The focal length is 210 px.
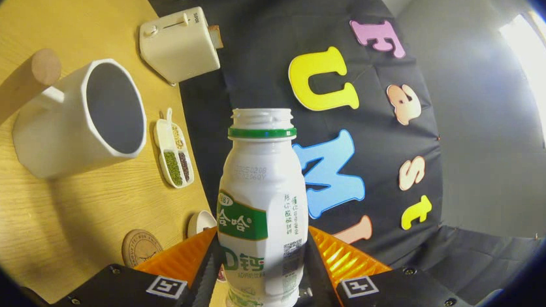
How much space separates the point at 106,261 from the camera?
138mm

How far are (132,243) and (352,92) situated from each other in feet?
3.484

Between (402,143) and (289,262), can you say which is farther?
(402,143)

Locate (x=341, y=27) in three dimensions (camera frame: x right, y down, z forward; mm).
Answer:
(413, -851, 1012)

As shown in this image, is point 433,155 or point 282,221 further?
point 433,155

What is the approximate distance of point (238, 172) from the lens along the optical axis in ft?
0.348

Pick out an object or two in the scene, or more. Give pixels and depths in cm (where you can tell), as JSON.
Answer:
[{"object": "white plastic bottle", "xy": [262, 209], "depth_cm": 10.2}, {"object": "wooden table", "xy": [57, 215]}, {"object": "cream toaster", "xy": [179, 44], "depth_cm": 40.8}, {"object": "small white round dish", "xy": [201, 222], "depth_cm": 43.2}, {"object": "round brown coaster", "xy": [141, 247], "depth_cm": 21.0}, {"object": "white faceted cup", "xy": [80, 118]}]

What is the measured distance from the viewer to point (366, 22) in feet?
3.434

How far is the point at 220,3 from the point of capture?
0.895 metres

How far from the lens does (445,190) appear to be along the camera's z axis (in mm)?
1156

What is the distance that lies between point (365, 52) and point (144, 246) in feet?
4.368

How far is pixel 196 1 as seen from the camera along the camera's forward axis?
0.869 m

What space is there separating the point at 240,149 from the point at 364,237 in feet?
3.435

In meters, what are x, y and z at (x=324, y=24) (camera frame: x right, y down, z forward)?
(0.302, -0.842, 0.992)

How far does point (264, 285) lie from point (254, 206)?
65 mm

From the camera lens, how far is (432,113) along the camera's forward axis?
41.56 inches

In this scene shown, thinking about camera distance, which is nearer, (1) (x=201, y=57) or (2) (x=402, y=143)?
(1) (x=201, y=57)

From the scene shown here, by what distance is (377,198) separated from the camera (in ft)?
3.078
